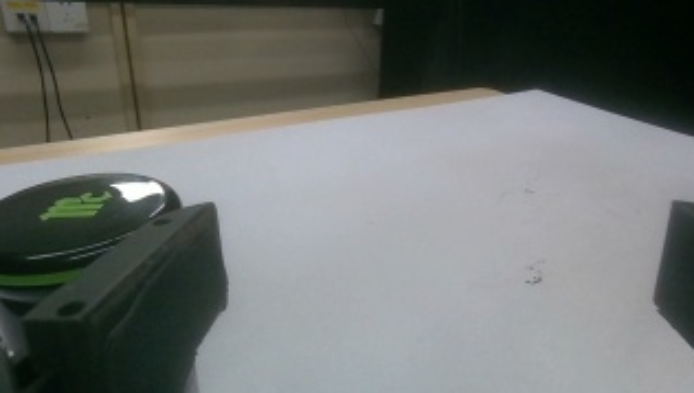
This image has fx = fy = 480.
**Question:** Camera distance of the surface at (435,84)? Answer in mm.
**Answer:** 1615 mm.

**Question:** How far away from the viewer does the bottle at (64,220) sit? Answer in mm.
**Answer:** 105 mm.

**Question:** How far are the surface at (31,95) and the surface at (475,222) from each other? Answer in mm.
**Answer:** 1353 mm.

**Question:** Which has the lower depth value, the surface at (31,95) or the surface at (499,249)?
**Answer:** The surface at (499,249).

